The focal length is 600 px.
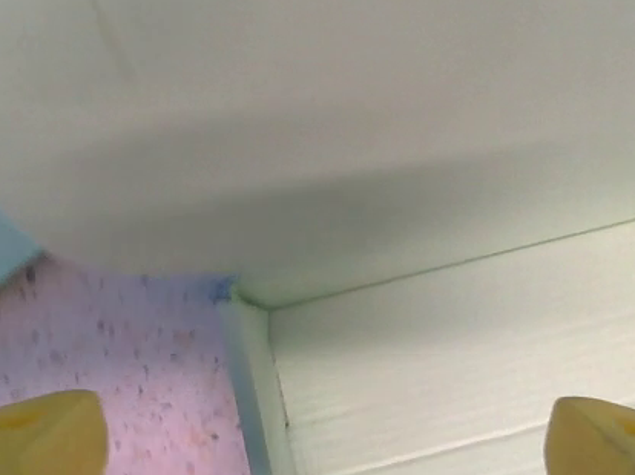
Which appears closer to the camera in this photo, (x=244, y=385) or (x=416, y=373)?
(x=244, y=385)

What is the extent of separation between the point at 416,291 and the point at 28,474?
0.136 metres

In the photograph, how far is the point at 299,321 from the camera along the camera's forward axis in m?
0.191

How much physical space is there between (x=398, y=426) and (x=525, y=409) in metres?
0.039

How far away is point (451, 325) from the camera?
0.620 ft

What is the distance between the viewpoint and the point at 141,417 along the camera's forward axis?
0.188 meters

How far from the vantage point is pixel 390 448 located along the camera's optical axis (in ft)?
0.603

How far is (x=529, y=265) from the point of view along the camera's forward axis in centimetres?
19.1

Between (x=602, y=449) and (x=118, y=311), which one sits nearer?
(x=602, y=449)

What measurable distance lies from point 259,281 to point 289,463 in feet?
0.176

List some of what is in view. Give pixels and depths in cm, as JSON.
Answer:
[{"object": "box floor", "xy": [517, 376], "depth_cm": 18.6}]

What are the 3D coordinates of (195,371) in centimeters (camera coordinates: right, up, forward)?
(-3.8, -4.2, 19.0)

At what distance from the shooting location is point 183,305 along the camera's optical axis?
7.61 inches

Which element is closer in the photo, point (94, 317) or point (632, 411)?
point (632, 411)

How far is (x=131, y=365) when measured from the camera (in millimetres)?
191

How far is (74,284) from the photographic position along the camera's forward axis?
19.6cm

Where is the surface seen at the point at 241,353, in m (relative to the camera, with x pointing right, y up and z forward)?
(-0.020, -0.030, 0.156)
